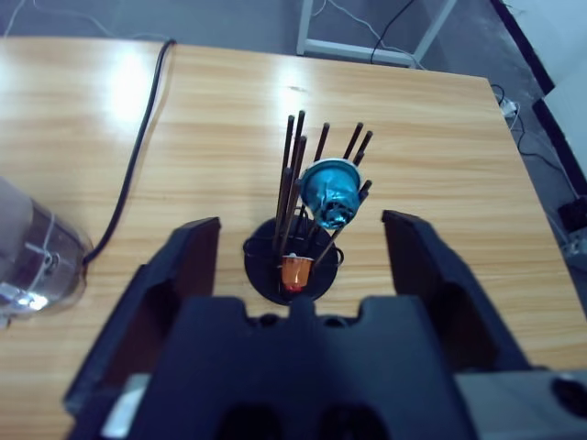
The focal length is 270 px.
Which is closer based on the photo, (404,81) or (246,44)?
(404,81)

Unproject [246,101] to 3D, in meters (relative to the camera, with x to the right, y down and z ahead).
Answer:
(-0.082, -0.197, 0.407)

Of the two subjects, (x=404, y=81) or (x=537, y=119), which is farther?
(x=537, y=119)

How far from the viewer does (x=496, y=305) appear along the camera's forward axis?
1.123ft

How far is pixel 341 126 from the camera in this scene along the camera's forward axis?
418 mm

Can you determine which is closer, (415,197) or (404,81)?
(415,197)

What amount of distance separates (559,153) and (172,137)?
211.8 cm

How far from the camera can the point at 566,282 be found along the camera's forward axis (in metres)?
0.370

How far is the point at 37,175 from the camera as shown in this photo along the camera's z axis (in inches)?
12.45

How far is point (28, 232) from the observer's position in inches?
7.96

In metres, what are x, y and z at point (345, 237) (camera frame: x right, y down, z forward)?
(0.057, 0.007, 0.347)

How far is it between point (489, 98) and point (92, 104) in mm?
648

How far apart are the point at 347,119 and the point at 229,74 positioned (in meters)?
0.195

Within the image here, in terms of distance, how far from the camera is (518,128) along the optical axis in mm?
1635

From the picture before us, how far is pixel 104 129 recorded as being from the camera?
1.158 ft

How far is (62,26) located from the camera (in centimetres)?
141.3

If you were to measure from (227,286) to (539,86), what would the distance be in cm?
258.4

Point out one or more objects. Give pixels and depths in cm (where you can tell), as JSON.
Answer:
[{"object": "black capsule stand", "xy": [263, 269], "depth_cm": 30.7}, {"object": "blue capsule", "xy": [328, 194]}]
